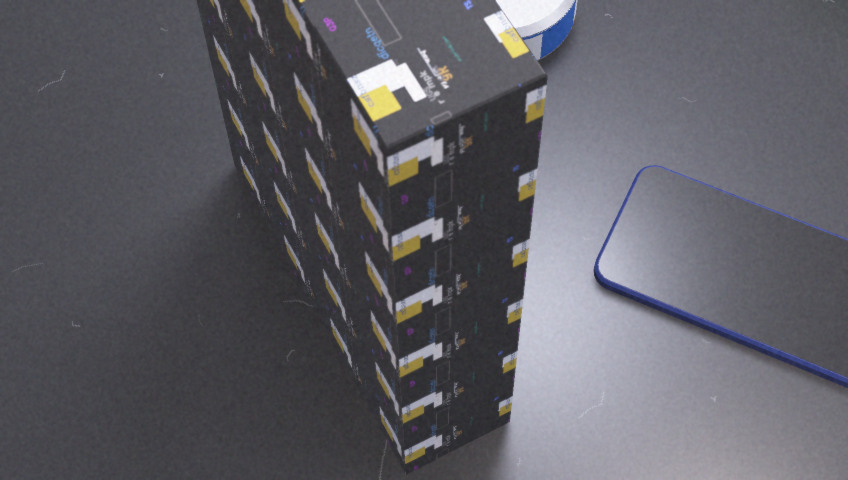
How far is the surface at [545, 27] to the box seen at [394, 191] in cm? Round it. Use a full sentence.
In the real scene, the surface at [545, 27] and the box seen at [394, 191] are separated by 34 cm, point to point.
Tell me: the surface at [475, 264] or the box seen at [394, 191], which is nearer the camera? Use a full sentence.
Between the surface at [475, 264] and the box seen at [394, 191], the lens is nearest to the box seen at [394, 191].
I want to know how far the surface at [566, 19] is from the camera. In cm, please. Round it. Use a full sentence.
The scene depth at the surface at [566, 19] is 83 cm.
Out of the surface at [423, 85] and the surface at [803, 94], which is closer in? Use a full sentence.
Comparing the surface at [423, 85] and the surface at [803, 94], the smaller distance from the camera belongs to the surface at [423, 85].
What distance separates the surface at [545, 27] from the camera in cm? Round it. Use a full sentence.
Seen from the camera, the surface at [545, 27] lies at a depth of 81 cm.
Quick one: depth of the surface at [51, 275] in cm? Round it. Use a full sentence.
The range from the camera to the surface at [51, 275] is 78 cm.
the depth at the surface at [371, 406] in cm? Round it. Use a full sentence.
Along the camera's viewing axis, the surface at [371, 406] is 74 cm out.
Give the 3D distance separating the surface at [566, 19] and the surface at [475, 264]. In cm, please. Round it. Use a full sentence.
The direct distance between the surface at [566, 19] and the surface at [475, 264] works out to 29 cm.
